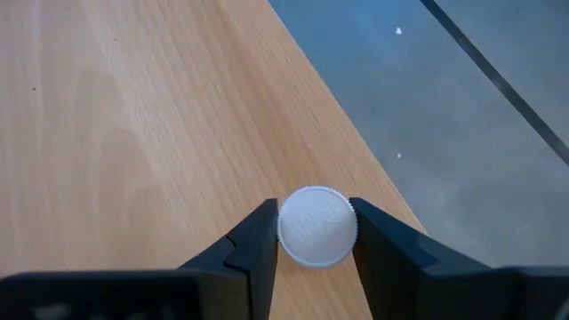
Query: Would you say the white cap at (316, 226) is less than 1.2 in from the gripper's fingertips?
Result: Yep.
